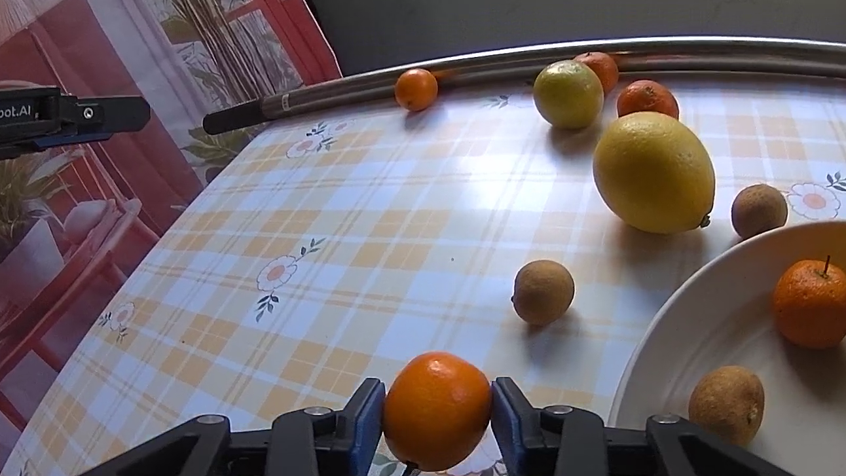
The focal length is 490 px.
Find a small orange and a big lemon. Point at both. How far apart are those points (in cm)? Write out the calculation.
Small orange: at (439, 402), depth ≈ 11.9 cm
Big lemon: at (653, 171), depth ≈ 19.2 cm
Offset in the image plane ≈ 11.9 cm
Depth offset = 19.2 - 11.9 = 7.3 cm
Distance = √(offset in the image plane² + depth offset²) = √(11.9² + 7.3²) = 14.0 cm
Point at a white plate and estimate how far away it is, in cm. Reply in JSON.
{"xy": [835, 437], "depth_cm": 12.1}
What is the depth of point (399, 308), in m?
0.249
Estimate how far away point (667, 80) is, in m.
0.318
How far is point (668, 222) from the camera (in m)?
0.198
